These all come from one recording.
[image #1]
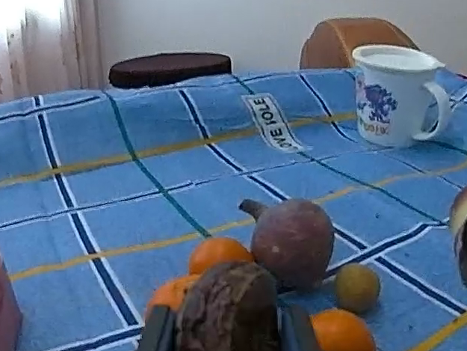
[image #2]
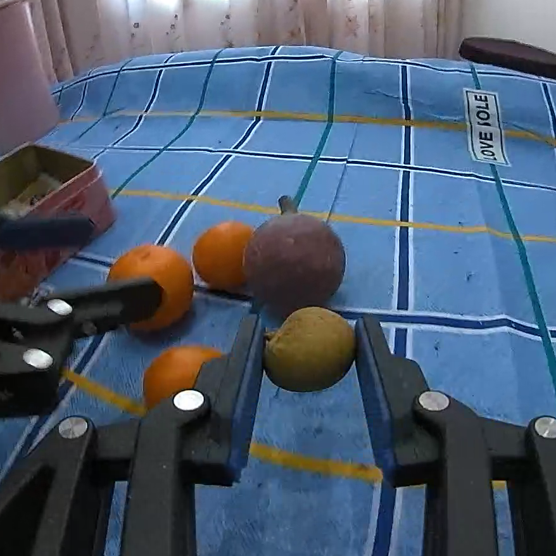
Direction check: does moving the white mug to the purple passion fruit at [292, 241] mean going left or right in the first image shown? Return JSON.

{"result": "left"}

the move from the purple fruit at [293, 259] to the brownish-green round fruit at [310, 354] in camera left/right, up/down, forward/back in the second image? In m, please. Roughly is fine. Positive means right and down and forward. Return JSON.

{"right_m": 0.01, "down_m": 0.02, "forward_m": -0.06}

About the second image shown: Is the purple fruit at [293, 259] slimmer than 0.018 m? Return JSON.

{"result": false}

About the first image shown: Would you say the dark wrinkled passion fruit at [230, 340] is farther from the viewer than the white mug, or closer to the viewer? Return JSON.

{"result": "closer"}

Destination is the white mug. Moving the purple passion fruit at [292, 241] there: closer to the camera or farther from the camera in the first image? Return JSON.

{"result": "farther"}

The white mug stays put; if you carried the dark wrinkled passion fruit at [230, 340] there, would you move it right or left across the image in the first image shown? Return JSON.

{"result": "right"}

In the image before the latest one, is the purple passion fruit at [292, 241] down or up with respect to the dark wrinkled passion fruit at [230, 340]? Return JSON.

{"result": "up"}

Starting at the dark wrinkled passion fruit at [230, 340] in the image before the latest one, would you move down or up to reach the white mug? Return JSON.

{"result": "up"}

